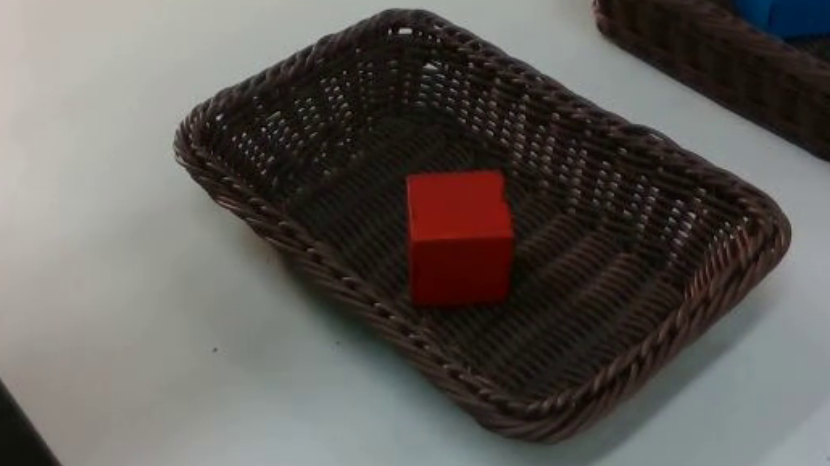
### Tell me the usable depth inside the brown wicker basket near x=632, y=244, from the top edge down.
Approx. 2.1 in.

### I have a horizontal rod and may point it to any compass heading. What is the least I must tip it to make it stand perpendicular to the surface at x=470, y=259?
Approx. 2 deg.

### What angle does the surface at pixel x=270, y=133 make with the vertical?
Approx. 24 deg.

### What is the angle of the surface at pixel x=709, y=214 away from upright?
Approx. 20 deg.

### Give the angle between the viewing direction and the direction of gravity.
Approx. 47 deg.

